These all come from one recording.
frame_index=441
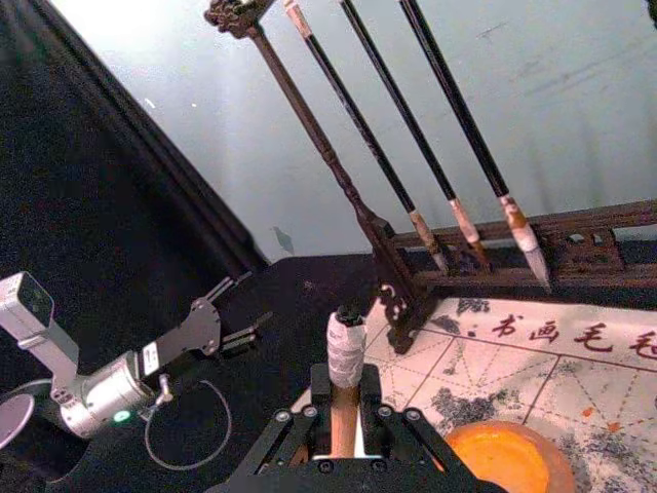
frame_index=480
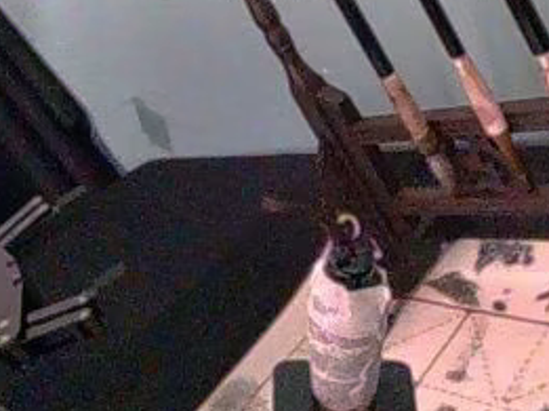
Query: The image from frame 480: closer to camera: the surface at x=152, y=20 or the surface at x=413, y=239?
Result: the surface at x=413, y=239
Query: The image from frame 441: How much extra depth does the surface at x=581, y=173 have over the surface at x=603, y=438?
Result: 0.115 m
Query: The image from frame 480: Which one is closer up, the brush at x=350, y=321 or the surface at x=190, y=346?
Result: the brush at x=350, y=321
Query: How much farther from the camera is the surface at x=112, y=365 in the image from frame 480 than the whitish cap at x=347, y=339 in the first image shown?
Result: 0.495 m
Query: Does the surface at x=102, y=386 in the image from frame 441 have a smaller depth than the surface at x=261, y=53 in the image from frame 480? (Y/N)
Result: Y
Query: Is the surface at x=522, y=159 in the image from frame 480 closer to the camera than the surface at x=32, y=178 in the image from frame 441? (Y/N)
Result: Y
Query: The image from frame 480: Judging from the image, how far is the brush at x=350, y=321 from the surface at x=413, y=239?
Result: 0.324 m
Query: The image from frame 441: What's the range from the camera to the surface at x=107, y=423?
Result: 0.395 m
